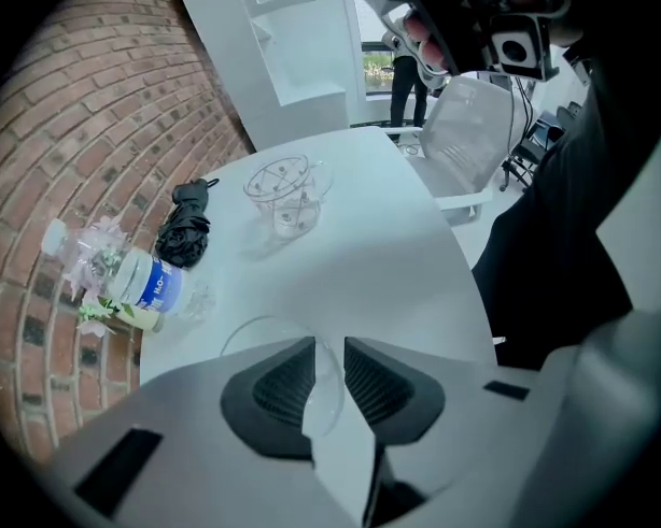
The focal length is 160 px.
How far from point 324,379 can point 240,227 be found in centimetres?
27.8

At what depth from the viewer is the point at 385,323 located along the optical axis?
0.173 meters

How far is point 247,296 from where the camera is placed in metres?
0.214

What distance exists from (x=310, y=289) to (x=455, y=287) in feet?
0.607

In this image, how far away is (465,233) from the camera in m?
0.593

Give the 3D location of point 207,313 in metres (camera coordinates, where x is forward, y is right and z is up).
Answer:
(0.211, -0.191, -0.078)

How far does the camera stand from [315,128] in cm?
78.4

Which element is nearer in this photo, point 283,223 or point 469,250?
point 283,223

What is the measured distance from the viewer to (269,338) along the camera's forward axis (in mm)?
185

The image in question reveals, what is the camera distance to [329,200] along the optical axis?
0.867 feet

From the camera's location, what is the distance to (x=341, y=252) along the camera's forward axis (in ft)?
0.719

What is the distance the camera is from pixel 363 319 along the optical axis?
7.02 inches

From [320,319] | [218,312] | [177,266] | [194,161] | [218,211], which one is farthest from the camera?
[194,161]

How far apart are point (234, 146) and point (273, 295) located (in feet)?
3.237

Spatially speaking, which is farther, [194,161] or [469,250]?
[469,250]

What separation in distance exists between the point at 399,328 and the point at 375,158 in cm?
32.7

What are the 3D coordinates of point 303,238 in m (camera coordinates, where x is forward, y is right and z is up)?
(0.240, -0.041, 0.039)
